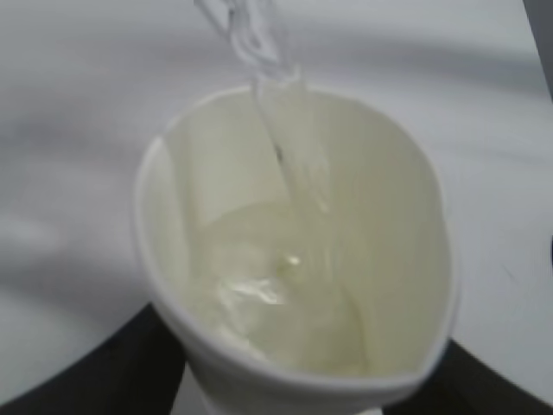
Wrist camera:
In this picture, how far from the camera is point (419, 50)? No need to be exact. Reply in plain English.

Measured from the camera, point (419, 50) is 38 cm away.

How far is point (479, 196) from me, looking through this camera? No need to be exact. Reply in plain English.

The estimated depth of point (479, 196) from the camera is 25 cm.

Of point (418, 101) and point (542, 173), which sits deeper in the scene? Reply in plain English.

Of point (418, 101) and point (542, 173), the one with the larger depth is point (418, 101).

